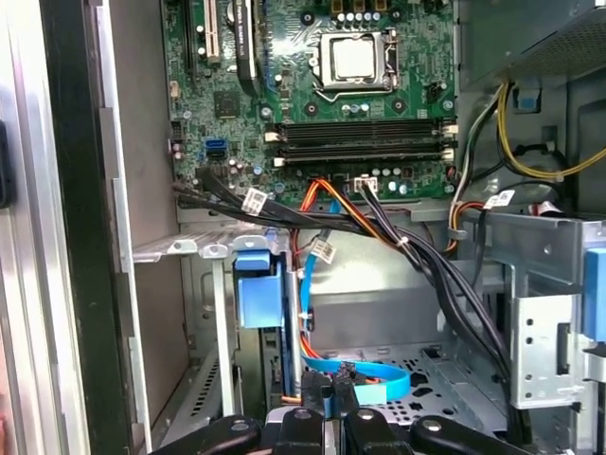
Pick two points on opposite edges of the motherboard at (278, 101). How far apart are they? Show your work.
Real span ≈ 24.2 cm
Edges: (169, 101), (454, 101)
Span in pixels = 454 - 169 = 285 px
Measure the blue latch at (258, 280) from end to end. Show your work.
Real span ≈ 4.0 cm
Edges: (257, 250), (260, 327)
Span in pixels = √((260 - 257)² + (327 - 250)²) = 77 px
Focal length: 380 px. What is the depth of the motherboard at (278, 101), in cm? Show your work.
Depth = focal length · real span / span in pixels = 380 · 24.2 / 285 = 32.3 cm
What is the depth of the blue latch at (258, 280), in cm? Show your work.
Depth = focal length · real span / span in pixels = 380 · 4.0 / 77 = 19.7 cm
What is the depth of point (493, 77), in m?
0.293
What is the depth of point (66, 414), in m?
0.355
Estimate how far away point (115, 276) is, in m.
0.174
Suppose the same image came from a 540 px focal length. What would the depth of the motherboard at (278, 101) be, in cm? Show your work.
Depth = focal length · real span / span in pixels = 540 · 24.2 / 285 = 45.9 cm
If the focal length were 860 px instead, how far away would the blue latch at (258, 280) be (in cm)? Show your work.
Depth = focal length · real span / span in pixels = 860 · 4.0 / 77 = 44.7 cm
